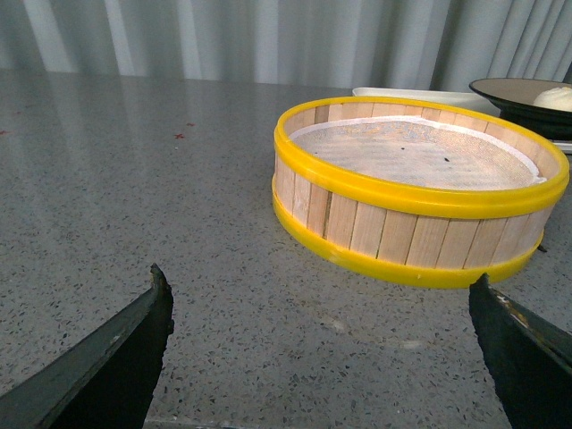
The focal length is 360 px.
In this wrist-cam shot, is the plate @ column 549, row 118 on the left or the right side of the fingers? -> right
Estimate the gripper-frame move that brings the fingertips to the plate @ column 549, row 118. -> right by 29.1 cm / down by 3.1 cm / forward by 32.6 cm
